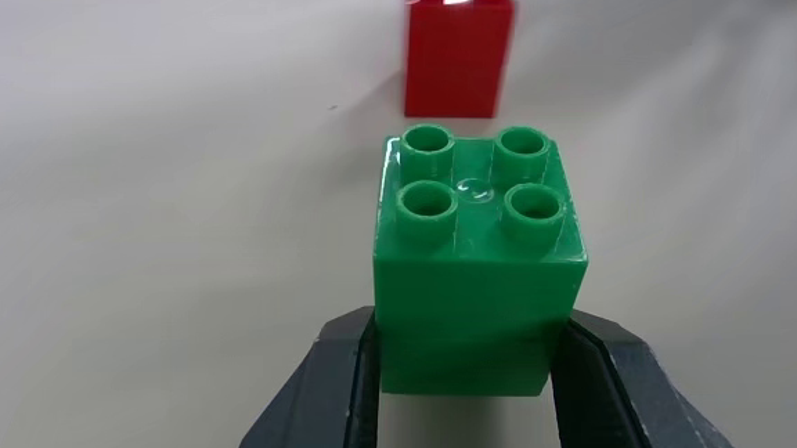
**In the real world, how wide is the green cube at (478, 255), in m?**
0.03

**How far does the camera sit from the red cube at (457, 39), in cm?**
16

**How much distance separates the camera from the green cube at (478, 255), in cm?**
8

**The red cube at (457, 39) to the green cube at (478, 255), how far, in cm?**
10

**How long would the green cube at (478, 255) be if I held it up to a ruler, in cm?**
5

